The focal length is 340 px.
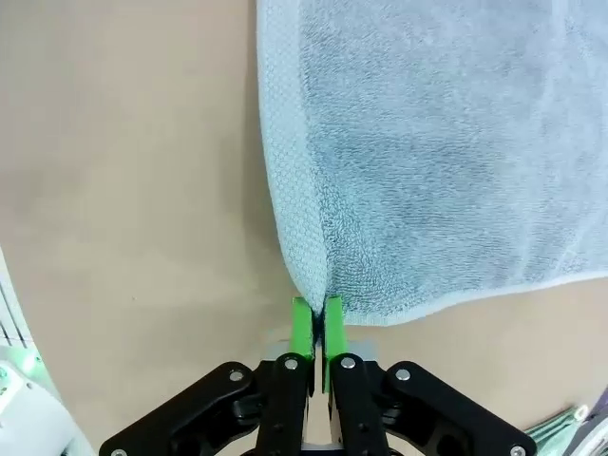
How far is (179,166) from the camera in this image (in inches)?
5.43

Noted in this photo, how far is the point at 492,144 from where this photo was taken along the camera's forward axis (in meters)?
0.152

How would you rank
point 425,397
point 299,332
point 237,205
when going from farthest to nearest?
1. point 237,205
2. point 299,332
3. point 425,397

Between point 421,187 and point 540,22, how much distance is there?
0.121 metres

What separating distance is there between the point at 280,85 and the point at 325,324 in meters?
0.096

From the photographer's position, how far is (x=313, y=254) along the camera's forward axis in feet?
0.470

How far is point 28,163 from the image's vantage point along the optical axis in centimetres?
12.5

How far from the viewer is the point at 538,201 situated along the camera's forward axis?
0.553 feet

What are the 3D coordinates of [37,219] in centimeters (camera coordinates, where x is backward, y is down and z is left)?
(-13.5, -0.8, 13.4)

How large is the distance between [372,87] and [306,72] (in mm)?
29

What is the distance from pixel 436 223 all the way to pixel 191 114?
12.4 centimetres

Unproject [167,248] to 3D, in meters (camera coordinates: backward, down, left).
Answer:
(-0.151, 0.006, 0.064)

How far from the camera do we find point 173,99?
127 mm

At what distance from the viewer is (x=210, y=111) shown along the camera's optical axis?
13.1cm

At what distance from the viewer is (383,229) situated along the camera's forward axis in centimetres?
15.9

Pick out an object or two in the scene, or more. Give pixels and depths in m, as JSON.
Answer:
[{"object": "towel", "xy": [446, 142], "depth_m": 0.149}]

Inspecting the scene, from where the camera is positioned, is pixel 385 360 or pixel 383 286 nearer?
pixel 383 286

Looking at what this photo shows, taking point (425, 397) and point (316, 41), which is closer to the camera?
point (425, 397)
